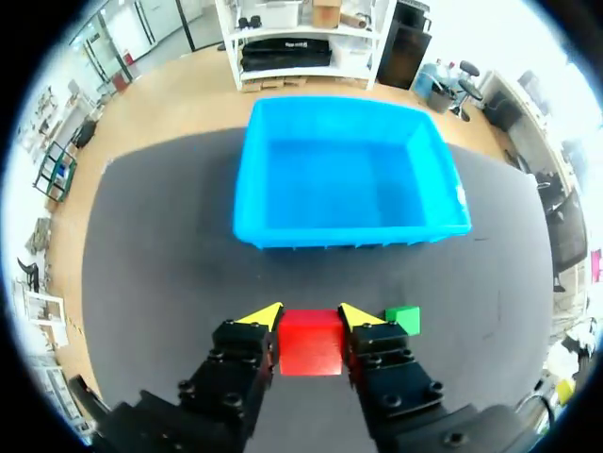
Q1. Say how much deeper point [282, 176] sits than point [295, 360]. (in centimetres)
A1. 14.7

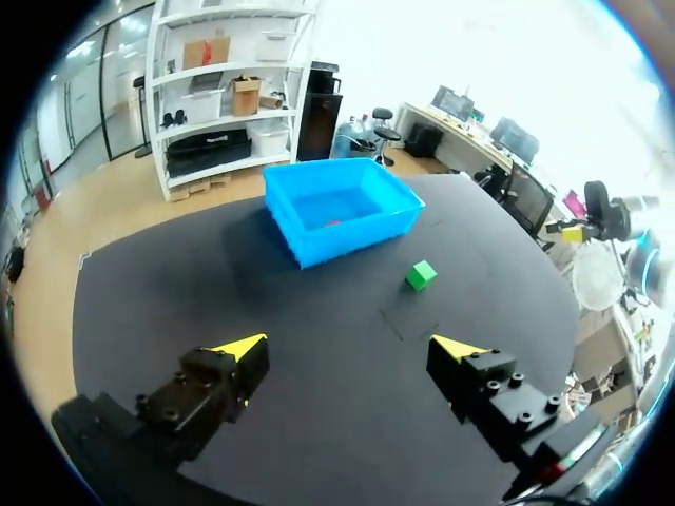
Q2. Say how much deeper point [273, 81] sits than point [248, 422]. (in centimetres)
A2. 125.3

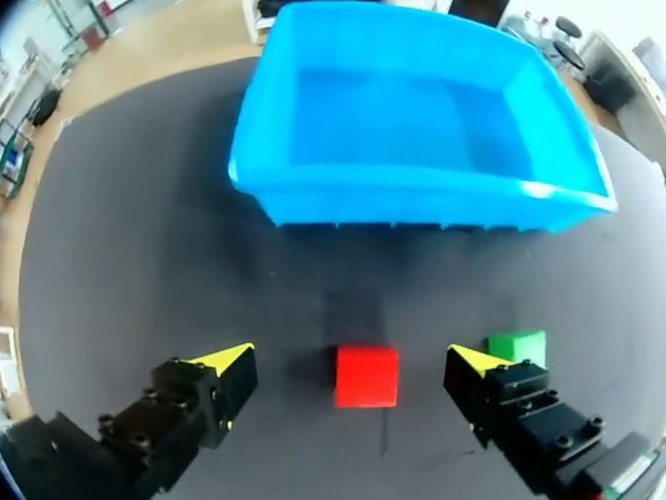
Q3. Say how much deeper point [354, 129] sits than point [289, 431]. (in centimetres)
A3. 4.8

